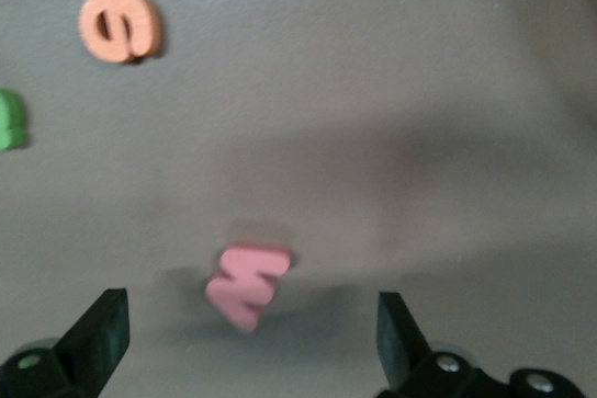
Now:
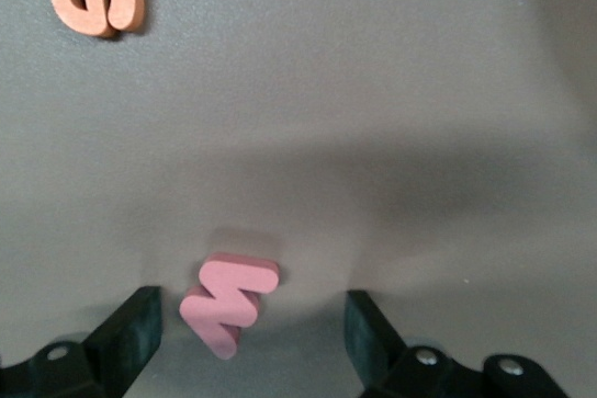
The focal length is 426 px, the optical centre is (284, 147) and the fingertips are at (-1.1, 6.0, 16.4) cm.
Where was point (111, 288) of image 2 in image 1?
[147, 276]
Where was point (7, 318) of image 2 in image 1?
[62, 301]
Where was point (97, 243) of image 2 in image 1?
[134, 237]
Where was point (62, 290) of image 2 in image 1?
[107, 277]
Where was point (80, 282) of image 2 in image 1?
[122, 270]
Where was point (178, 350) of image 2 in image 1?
[207, 325]
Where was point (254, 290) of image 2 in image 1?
[268, 273]
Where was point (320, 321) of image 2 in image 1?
[331, 297]
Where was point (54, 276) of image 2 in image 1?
[100, 266]
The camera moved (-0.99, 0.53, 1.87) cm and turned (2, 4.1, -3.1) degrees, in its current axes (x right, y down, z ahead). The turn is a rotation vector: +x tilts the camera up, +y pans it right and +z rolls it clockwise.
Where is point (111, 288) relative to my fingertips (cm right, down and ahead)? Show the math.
In image 1: (147, 276)
Lens distortion: small
With the camera's turn undone = (147, 276) rotated by (-2, -4.1, 3.1) degrees = (103, 287)
Shift in x = 103 - 111 = -8 px, too small to triangulate
Depth ≈ 14.6 cm
Right of the camera = (x - centre x) × depth / focal length = (111 - 284) × 14.6 / 426 = -5.9 cm
Down from the camera = (y - centre y) × depth / focal length = (288 - 147) × 14.6 / 426 = 4.8 cm
From the fingertips = (right, down, depth) - fingertips = (-5.9, 4.8, 14.6) - (-1.1, 6.0, 16.4) = (-4.8, -1.2, -1.8) cm
Between the fingers? maybe
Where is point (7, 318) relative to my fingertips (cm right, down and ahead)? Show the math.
In image 1: (62, 301)
Lens distortion: small
With the camera's turn undone = (62, 301) rotated by (-2, -4.1, 3.1) degrees = (9, 311)
Shift in y = 311 - 318 = -7 px, too small to triangulate
Depth ≈ 14.9 cm
Right of the camera ≈ -9.8 cm
Down from the camera ≈ 6.1 cm
From the fingertips = (right, down, depth) - fingertips = (-9.8, 6.1, 14.9) - (-1.1, 6.0, 16.4) = (-8.7, 0.1, -1.5) cm
Between the fingers? no
